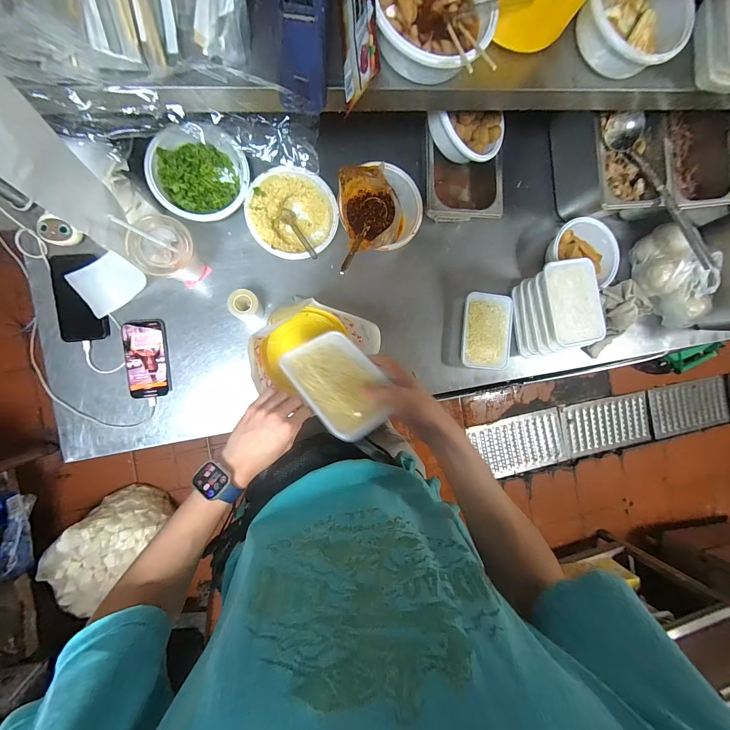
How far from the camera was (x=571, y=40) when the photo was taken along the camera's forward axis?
1.565ft

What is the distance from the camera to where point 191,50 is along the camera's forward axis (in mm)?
381

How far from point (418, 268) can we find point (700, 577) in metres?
2.031

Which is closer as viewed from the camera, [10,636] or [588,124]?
[588,124]

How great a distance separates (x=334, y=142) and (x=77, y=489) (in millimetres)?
1599

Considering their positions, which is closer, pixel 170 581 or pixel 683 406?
pixel 170 581

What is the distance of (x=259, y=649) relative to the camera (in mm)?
226

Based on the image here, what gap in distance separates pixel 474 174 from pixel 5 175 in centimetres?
73.0

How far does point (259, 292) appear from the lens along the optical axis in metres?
0.630

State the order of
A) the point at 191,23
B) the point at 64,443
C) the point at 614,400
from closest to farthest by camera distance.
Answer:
the point at 191,23 → the point at 64,443 → the point at 614,400

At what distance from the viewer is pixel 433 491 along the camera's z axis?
0.508m

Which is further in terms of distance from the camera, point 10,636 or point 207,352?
point 10,636

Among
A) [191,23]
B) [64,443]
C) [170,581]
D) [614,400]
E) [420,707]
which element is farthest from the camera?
[614,400]

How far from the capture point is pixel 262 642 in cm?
23.1

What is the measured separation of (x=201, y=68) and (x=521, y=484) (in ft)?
6.177

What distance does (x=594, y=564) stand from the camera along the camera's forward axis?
1593 mm

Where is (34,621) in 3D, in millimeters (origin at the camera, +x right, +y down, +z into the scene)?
(-1089, 846, 1020)

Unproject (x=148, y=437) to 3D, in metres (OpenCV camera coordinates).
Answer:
(-0.418, 0.140, 0.598)

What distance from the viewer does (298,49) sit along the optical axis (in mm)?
364

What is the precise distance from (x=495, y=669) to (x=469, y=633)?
0.94 inches

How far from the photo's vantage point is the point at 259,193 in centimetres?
57.9

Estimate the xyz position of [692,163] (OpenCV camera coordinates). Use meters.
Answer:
(0.742, -0.456, 0.701)

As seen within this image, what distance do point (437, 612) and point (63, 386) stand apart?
70.9 centimetres
